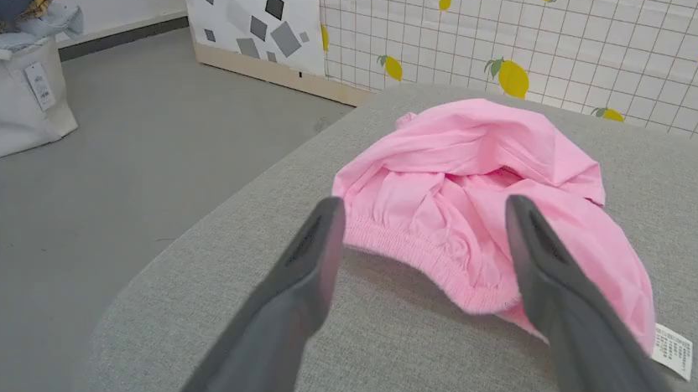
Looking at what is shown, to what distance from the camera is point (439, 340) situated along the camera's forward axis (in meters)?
0.238

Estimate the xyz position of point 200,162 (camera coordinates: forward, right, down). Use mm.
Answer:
(1066, -363, -85)

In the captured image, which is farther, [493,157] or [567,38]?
[567,38]

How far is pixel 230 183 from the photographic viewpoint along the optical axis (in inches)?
38.87

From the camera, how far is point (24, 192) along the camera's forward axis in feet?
3.267

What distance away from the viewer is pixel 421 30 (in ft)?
3.327

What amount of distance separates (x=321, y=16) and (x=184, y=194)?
60.3 centimetres

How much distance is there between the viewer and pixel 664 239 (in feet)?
0.904

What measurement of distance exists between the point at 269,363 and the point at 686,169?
443mm

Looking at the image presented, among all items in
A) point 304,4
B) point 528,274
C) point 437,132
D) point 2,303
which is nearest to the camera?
point 528,274

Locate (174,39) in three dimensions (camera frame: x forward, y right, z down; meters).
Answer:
(1.791, -0.723, -0.660)

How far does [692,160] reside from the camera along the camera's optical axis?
36.6 centimetres

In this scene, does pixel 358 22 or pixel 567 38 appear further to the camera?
pixel 358 22

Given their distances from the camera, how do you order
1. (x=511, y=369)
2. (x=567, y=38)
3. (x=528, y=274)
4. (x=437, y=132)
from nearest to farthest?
(x=528, y=274), (x=511, y=369), (x=437, y=132), (x=567, y=38)

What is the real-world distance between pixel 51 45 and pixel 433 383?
122.8cm

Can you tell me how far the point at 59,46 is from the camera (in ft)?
5.022

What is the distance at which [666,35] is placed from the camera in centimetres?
73.6

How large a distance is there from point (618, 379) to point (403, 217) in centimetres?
19.8

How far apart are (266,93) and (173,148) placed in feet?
1.228

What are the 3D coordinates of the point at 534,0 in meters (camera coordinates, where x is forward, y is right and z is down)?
(0.837, 0.407, -0.436)

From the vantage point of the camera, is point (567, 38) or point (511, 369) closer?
point (511, 369)

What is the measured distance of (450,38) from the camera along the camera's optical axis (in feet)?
3.232

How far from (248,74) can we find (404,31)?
61.1 centimetres
